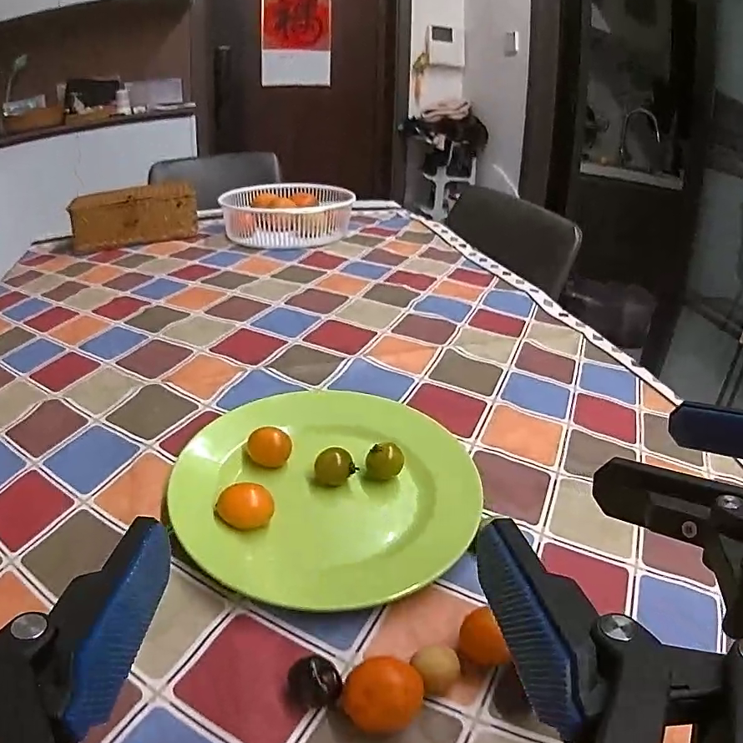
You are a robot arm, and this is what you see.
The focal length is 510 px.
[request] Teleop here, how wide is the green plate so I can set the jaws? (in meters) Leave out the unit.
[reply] 0.216
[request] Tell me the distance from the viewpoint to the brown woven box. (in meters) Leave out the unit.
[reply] 0.904
